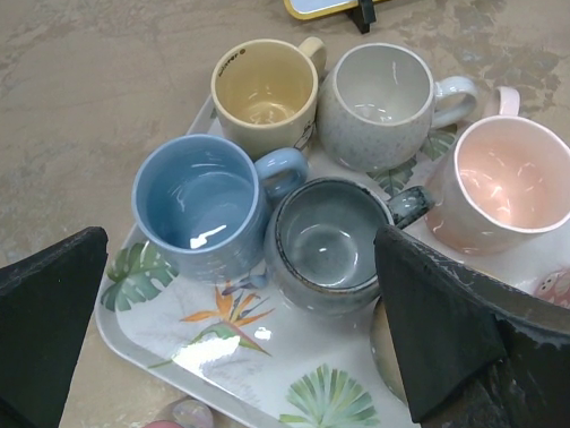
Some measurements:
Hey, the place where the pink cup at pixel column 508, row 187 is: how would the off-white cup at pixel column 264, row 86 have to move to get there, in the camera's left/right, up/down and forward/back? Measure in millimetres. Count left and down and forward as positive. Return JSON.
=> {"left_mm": -199, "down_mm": 86, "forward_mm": -26}
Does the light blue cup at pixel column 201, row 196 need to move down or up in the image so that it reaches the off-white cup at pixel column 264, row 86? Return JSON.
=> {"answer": "up"}
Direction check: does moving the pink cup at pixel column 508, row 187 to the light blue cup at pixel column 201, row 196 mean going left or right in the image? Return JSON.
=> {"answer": "left"}
